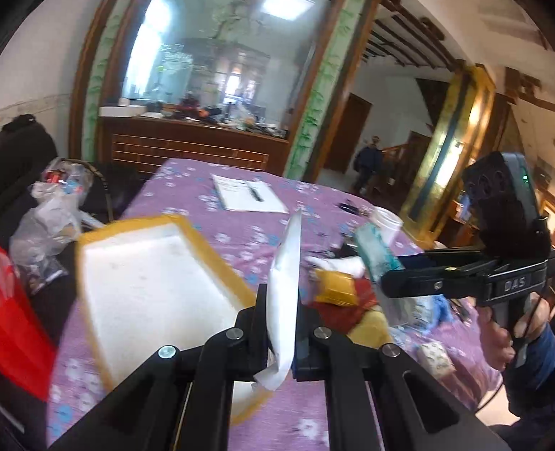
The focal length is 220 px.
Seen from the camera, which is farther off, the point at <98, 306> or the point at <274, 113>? point at <274, 113>
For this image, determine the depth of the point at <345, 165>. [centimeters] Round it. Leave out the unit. 506
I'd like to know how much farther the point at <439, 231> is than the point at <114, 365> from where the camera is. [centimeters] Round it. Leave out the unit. 204
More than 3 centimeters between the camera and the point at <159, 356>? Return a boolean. true
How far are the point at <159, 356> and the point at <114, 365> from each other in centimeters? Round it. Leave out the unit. 18
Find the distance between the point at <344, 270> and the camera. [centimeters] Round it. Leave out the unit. 37
